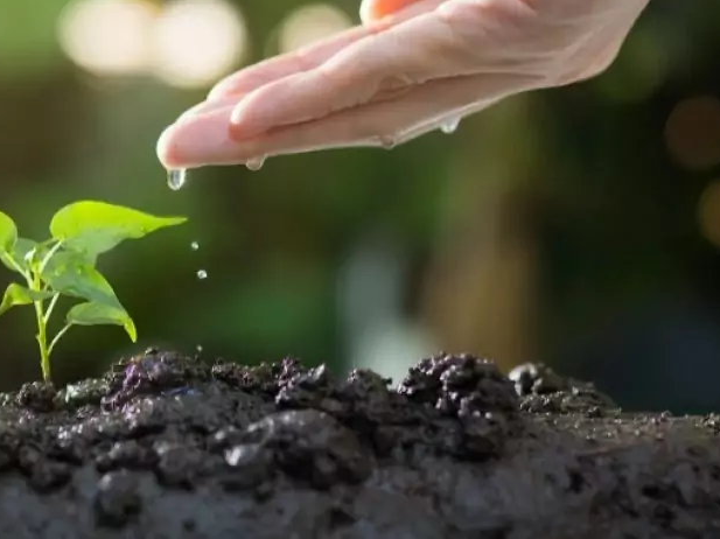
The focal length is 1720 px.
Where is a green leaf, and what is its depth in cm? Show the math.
Location: (103, 225)
Edge pixels: (49, 229), (186, 219)
Size in pixels = sqrt((186 - 49)**2 + (229 - 219)**2) = 137 px
Actual size ~ 3.2 cm
Distance = focal length * actual size / size in pixels = 1720 * 3.2 / 137 = 40.2 cm
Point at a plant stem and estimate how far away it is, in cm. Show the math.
Location: (42, 329)
Edge pixels: (35, 274), (48, 383)
Size in pixels = sqrt((48 - 35)**2 + (383 - 274)**2) = 110 px
Actual size ~ 2.6 cm
Distance = focal length * actual size / size in pixels = 1720 * 2.6 / 110 = 40.7 cm
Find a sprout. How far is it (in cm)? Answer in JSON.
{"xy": [50, 258], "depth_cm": 39.5}
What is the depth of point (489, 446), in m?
0.357
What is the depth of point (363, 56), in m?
0.412
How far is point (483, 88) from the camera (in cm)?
42.8
